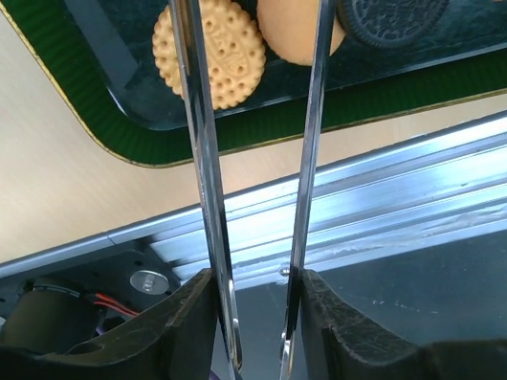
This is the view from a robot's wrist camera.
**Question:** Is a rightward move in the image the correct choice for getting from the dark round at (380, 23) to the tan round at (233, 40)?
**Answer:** No

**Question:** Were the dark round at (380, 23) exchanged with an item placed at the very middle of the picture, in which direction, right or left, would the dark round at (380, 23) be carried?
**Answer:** Left

